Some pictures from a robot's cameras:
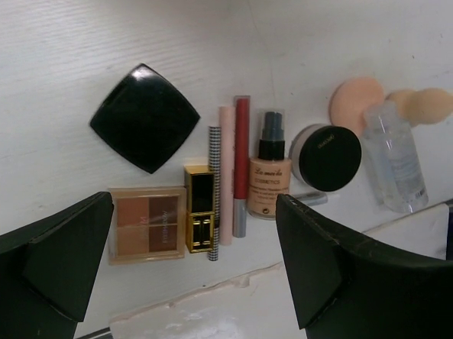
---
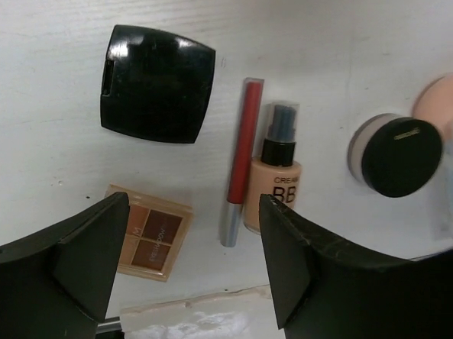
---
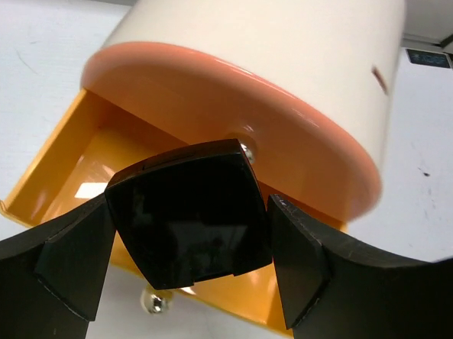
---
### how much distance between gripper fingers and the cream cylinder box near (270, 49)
roughly 85 millimetres

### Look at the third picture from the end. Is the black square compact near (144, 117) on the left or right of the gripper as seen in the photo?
left

